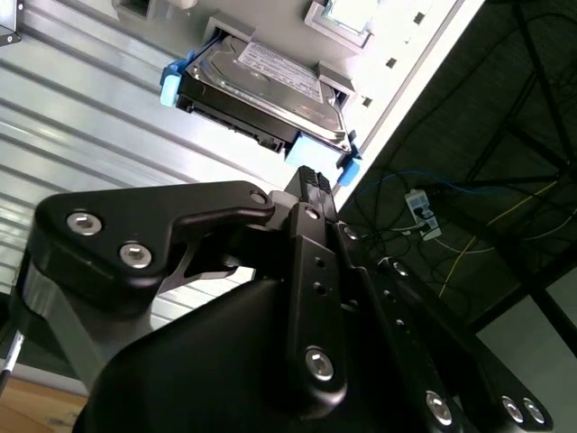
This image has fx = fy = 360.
1. Straight-line distance, the spot at pixel [409, 96] to the spot at pixel [18, 167], in m?
Close to 0.419 m.
2. Tell which is farther away: the spot at pixel [18, 167] or the spot at pixel [561, 39].
The spot at pixel [561, 39] sits farther back.
3. Does the spot at pixel [115, 23] fall at a range of less than 0.4 m from the camera?
Yep.
4. Estimate the camera's range to the spot at pixel [40, 150]. (Unit: m)
Depth: 0.376 m.
5. If I'm looking through this camera, how far away is the spot at pixel [409, 96], in m?
It's roughly 0.335 m from the lens.
6. For the spot at pixel [303, 156] and the spot at pixel [275, 169], whose distance to the camera is larger?
The spot at pixel [275, 169] is further away.
7. Say how far the spot at pixel [115, 23] is from the spot at pixel [303, 156]. (Unit: m)
Roughly 0.233 m in a straight line.
